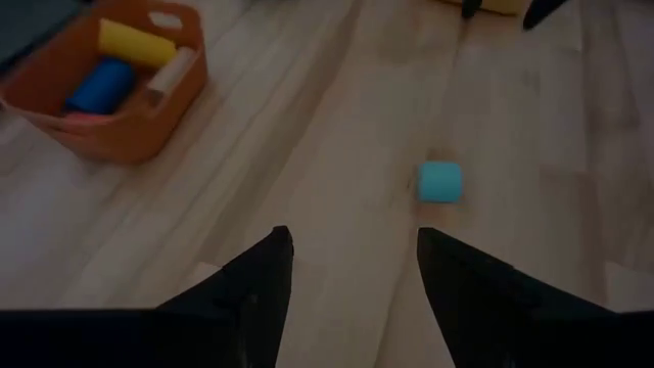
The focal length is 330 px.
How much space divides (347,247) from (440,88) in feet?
0.65

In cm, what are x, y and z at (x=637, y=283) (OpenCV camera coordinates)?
(21.5, 6.7, 22.9)

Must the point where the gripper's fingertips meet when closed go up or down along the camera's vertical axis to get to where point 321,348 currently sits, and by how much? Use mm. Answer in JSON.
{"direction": "down", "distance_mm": 80}

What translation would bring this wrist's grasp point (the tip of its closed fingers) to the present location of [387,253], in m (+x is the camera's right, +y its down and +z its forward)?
(0.032, 0.028, 0.127)

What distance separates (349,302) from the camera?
218mm

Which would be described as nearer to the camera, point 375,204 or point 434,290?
point 434,290

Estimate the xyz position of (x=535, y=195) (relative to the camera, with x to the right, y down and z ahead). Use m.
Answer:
(0.167, 0.007, 0.266)

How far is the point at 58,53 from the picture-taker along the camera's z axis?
26.9 centimetres

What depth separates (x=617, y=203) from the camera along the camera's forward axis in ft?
0.87

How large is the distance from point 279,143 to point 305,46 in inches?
5.55

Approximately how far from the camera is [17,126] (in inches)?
11.52

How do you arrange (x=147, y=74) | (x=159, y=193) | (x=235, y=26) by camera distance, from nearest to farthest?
(x=159, y=193), (x=147, y=74), (x=235, y=26)

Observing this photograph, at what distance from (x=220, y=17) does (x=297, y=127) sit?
0.20 metres

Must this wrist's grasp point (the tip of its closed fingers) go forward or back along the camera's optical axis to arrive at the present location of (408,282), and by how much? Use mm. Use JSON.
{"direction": "forward", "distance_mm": 116}

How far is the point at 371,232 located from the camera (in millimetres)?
246

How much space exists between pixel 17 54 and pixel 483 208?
0.45 meters

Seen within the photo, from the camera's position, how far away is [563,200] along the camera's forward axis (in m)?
0.26

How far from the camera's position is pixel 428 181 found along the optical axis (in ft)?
0.83

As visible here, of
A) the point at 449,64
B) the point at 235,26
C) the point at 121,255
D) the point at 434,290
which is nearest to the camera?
the point at 434,290

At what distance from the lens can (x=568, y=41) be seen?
15.17 inches

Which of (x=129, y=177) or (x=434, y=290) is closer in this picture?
(x=434, y=290)

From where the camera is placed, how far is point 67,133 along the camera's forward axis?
233 mm

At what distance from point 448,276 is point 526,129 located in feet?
0.92

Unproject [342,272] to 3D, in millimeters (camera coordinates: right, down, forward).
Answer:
(9, 59, 228)

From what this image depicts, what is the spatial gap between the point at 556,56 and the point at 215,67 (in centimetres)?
37.6

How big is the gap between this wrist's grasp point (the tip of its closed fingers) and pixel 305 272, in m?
0.13

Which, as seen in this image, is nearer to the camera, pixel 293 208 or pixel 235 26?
pixel 293 208
